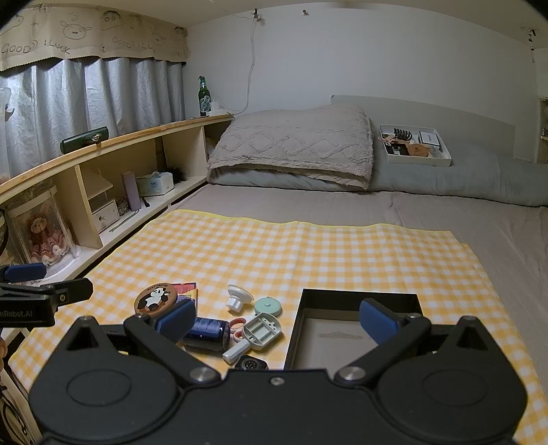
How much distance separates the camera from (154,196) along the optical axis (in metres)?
0.96

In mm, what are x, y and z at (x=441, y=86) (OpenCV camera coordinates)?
(868, -811, 976)

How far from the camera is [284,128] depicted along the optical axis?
3.342 feet

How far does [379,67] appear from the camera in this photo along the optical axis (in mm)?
1032

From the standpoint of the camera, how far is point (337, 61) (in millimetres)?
1075

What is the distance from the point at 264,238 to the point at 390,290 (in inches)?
14.78

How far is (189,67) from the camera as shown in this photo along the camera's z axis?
123.8 cm

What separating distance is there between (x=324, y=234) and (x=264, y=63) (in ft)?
3.48

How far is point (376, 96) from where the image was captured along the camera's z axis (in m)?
1.11

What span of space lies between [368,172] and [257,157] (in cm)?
45.6

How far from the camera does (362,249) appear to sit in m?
0.64

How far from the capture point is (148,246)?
66.1cm

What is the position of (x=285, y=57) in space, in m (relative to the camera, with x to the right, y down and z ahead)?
(0.034, -0.968, 1.121)

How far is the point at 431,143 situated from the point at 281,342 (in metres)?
1.11

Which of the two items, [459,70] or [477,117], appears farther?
[477,117]

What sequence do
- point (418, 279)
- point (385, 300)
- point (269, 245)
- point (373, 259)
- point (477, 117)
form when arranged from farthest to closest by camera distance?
point (477, 117) > point (269, 245) > point (373, 259) > point (418, 279) > point (385, 300)

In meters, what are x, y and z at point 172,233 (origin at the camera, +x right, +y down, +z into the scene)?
(-0.322, -0.013, 0.730)

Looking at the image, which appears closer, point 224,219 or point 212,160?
point 224,219

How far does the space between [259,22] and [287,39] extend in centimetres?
20.6

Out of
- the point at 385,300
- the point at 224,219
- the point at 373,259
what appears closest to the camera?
the point at 385,300

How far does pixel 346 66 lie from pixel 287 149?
0.62 meters

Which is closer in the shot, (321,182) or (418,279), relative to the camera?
(418,279)

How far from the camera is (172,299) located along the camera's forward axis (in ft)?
1.46
